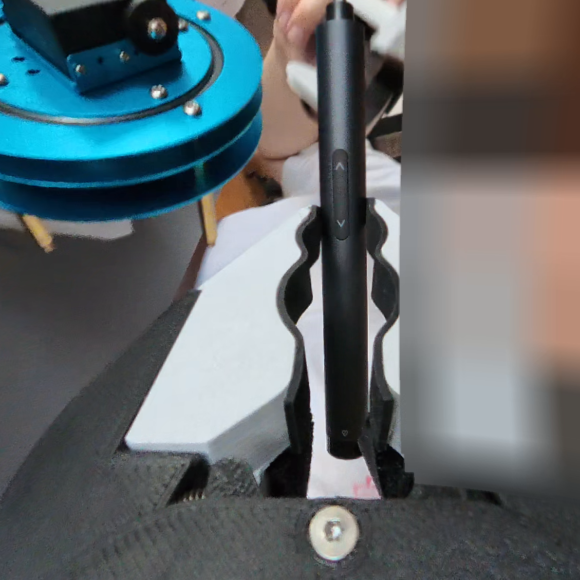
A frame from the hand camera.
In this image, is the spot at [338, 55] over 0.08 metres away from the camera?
Yes.
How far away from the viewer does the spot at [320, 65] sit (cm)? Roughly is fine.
Close to 13 centimetres.
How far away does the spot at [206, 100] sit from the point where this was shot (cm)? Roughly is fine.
About 15 centimetres from the camera.
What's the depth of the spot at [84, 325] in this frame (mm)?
Estimated at 226 millimetres.
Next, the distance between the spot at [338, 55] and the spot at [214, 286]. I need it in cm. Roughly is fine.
About 9 centimetres apart.
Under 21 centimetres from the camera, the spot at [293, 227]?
Yes.
